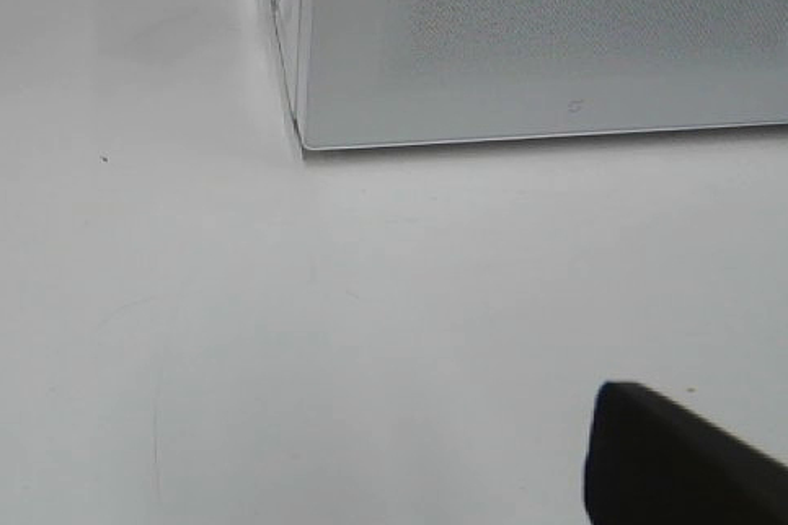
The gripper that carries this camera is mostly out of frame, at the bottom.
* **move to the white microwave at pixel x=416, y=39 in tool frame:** right by 9cm, up by 4cm, forward by 41cm
